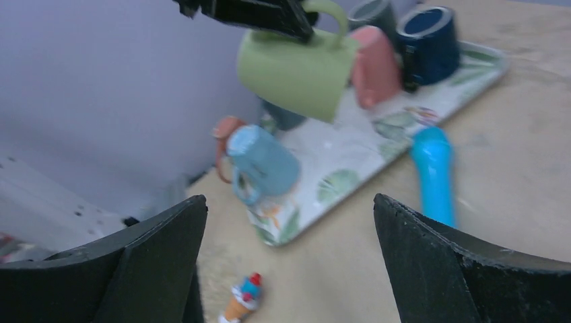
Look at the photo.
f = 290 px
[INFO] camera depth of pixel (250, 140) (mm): 435
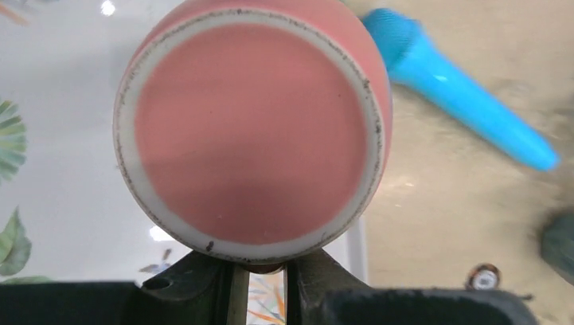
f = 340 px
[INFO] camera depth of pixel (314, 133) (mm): 78
